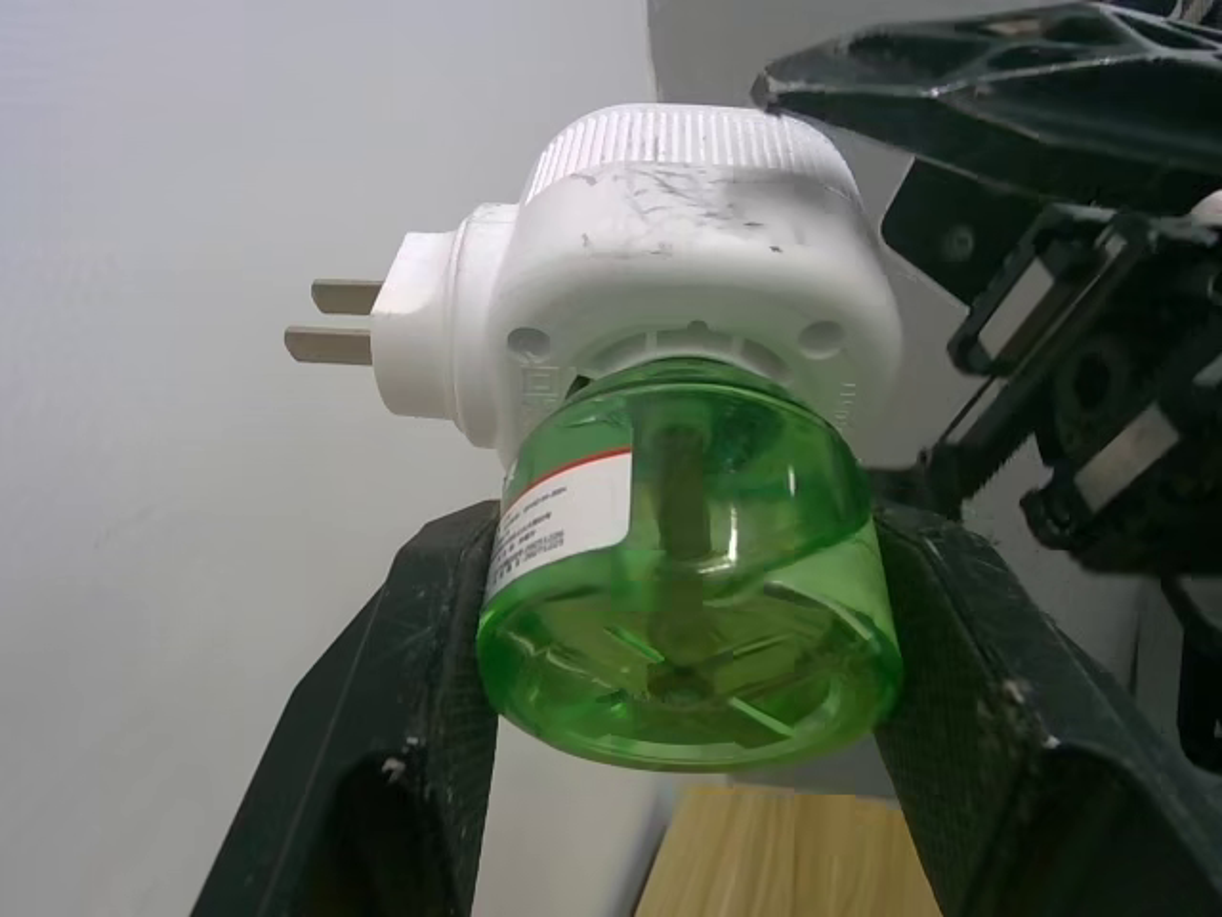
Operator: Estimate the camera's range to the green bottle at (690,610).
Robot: Around 6.6 cm.
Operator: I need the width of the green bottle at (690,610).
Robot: Roughly 3.8 cm.
